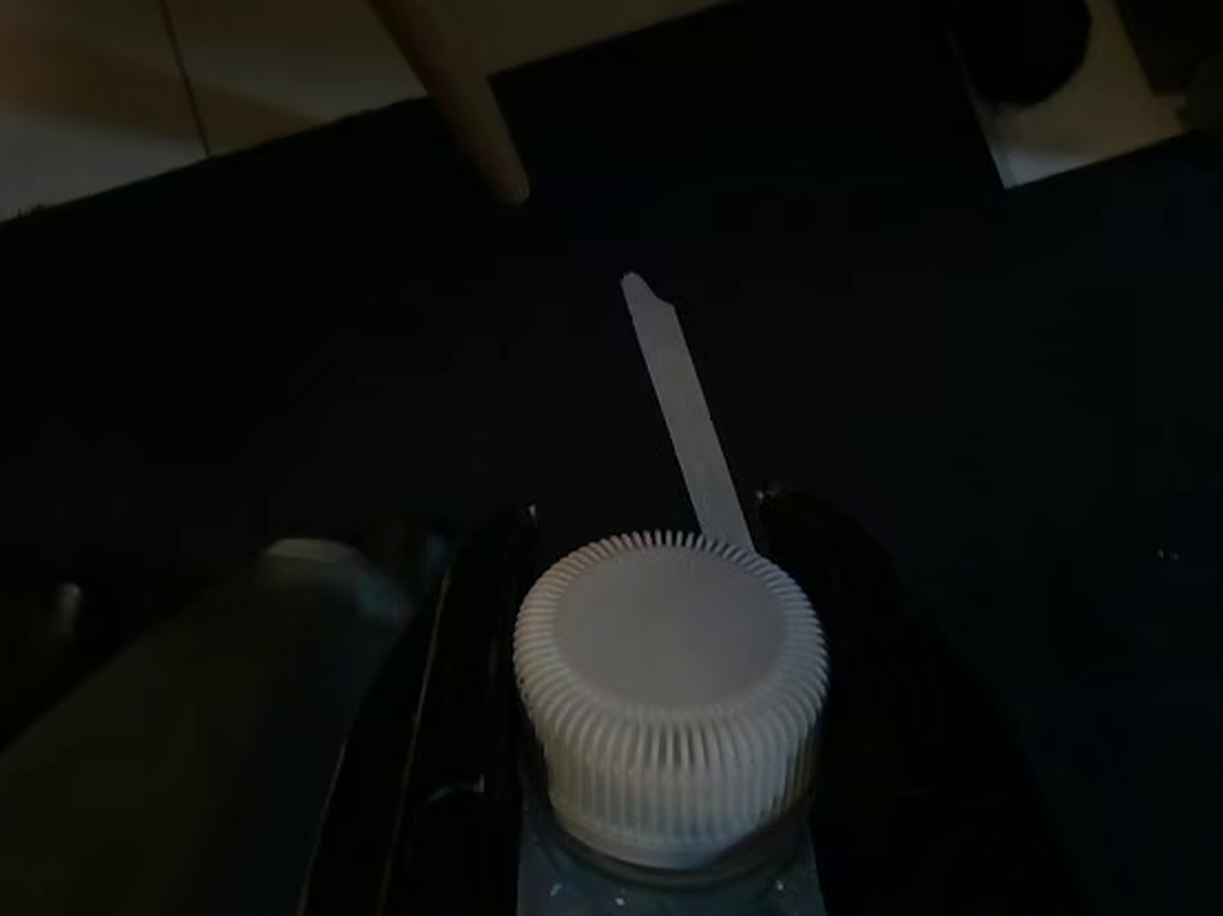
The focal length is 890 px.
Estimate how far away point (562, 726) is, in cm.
6.9
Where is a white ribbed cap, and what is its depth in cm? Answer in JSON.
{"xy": [669, 649], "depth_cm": 7.2}
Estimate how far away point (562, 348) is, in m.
0.638
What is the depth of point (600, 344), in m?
0.638
